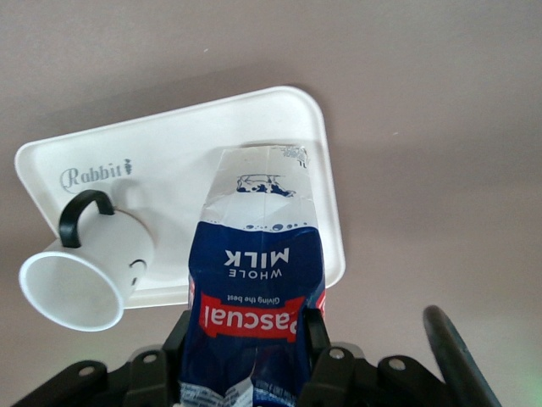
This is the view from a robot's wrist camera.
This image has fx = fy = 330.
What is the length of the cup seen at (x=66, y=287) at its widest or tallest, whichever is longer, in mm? about 122 mm
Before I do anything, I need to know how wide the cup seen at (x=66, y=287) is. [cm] about 8.0 cm
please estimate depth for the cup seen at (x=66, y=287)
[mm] about 322 mm
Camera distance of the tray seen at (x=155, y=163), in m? about 0.314 m
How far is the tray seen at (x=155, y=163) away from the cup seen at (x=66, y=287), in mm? about 153 mm
